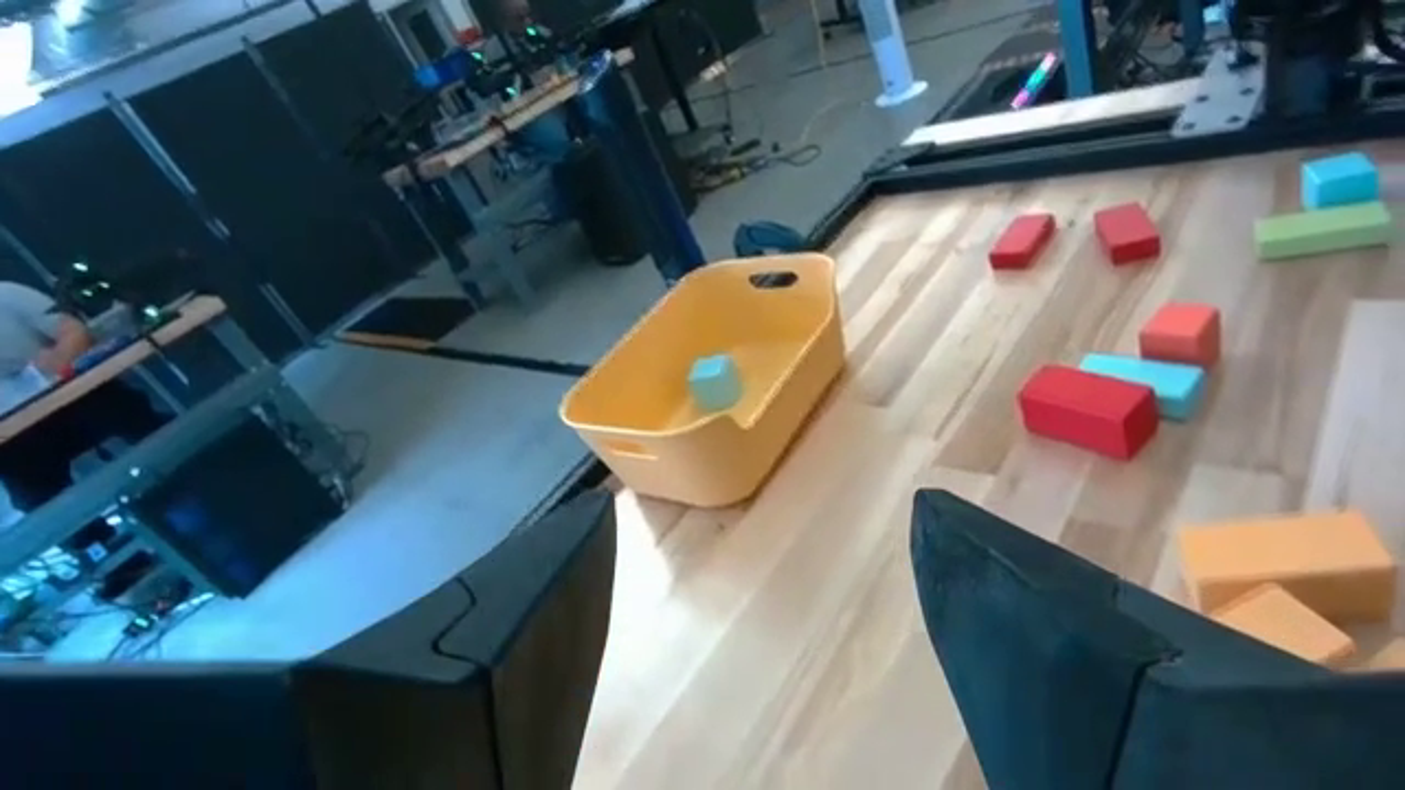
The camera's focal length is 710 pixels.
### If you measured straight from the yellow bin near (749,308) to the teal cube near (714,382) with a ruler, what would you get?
8.2 centimetres

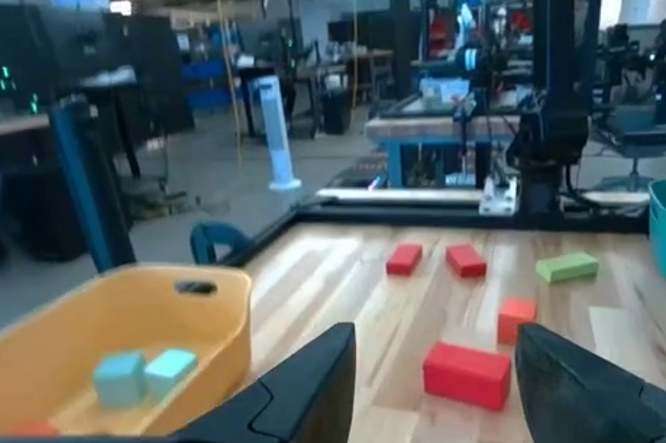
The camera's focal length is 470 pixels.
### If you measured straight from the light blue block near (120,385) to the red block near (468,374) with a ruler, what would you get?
26.3 centimetres

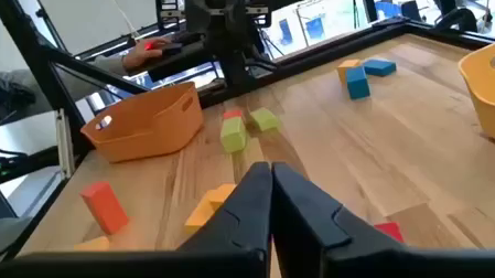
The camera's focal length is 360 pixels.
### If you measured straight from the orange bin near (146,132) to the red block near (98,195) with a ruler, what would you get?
17.3 centimetres

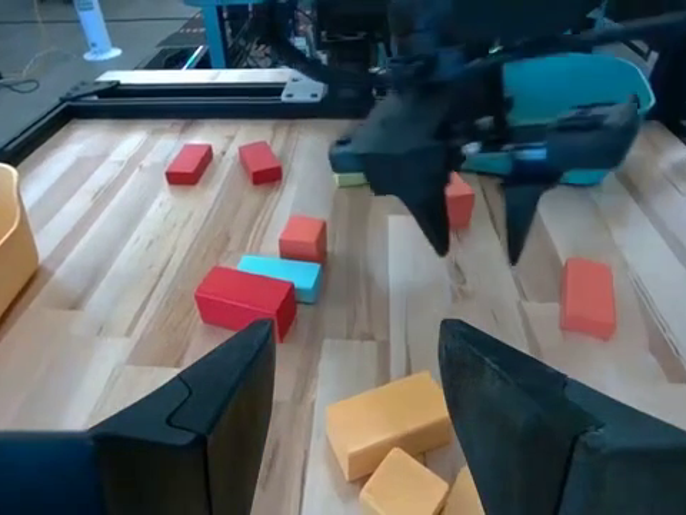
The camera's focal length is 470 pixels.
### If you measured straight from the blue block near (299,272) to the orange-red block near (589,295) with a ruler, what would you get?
19.6 centimetres

